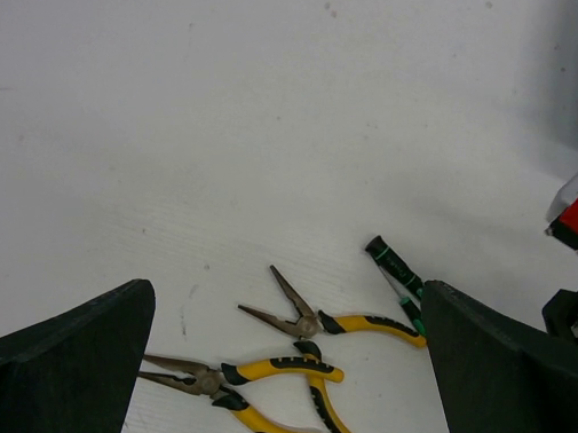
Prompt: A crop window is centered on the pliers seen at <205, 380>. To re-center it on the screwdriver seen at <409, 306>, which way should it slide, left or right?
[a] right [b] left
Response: [a]

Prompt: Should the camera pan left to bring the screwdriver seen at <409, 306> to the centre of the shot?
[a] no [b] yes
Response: [a]

